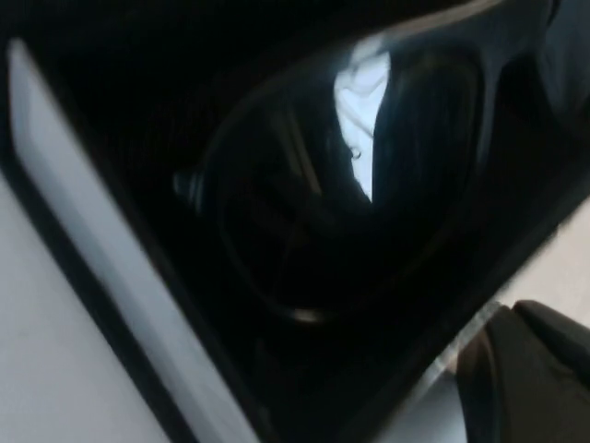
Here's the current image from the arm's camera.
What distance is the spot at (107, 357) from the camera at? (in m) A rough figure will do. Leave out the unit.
0.10
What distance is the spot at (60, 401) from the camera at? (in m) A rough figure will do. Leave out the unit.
0.10
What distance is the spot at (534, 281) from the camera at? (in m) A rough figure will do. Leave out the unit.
0.14
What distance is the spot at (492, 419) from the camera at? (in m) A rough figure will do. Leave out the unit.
0.08
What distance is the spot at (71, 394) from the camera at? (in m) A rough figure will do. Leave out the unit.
0.10
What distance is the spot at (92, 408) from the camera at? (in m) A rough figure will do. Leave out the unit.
0.10
